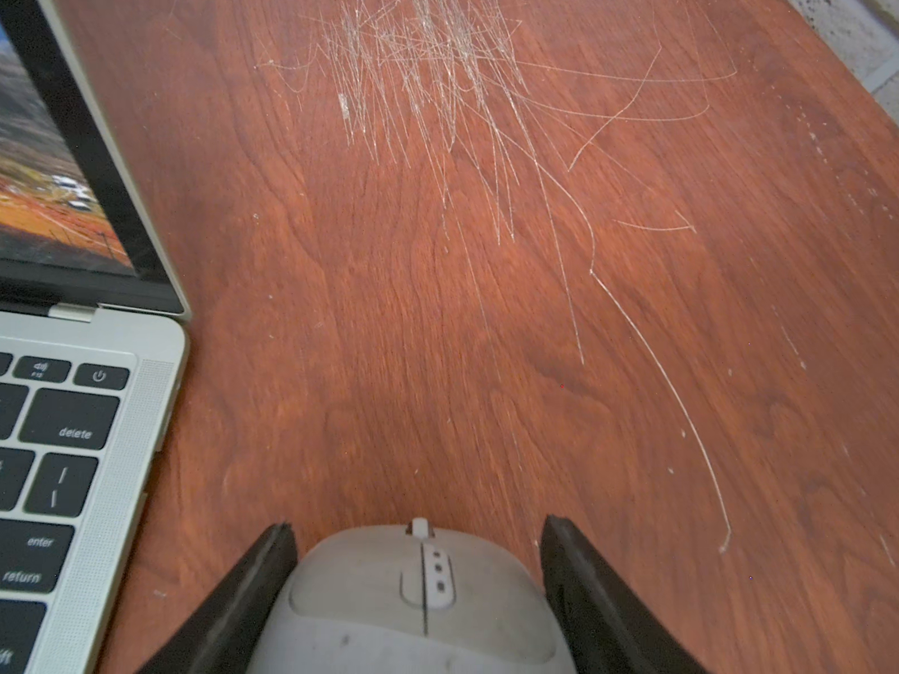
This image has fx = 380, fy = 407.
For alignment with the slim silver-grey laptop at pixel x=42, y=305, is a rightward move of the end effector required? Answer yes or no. No.
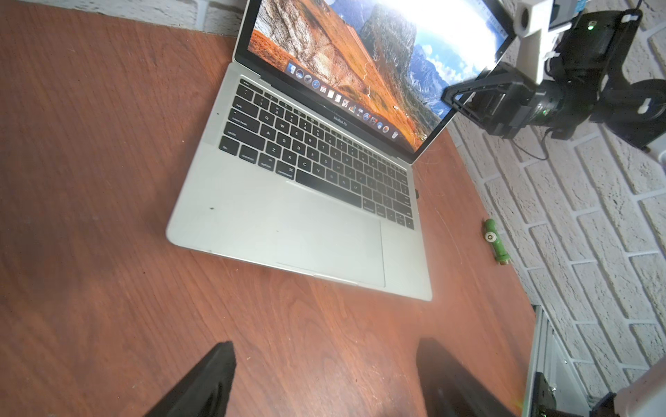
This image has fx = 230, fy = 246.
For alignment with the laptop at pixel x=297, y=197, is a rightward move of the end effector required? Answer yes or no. No.
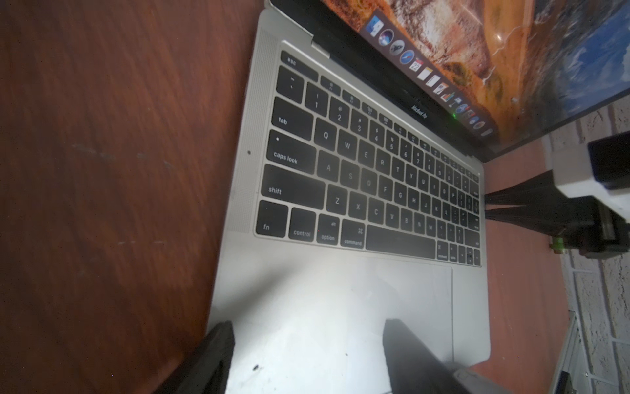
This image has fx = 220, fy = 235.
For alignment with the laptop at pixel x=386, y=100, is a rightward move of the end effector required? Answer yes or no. Yes.
